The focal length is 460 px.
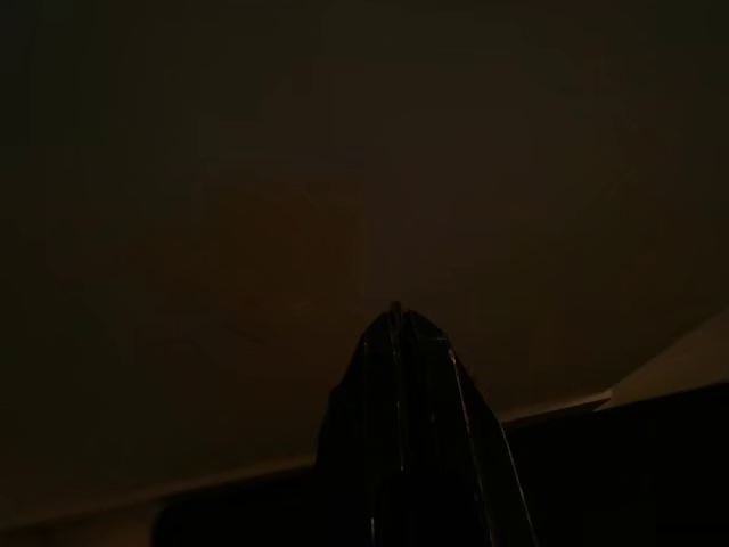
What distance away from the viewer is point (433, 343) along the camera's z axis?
3.50 inches

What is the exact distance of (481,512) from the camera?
6.1 centimetres
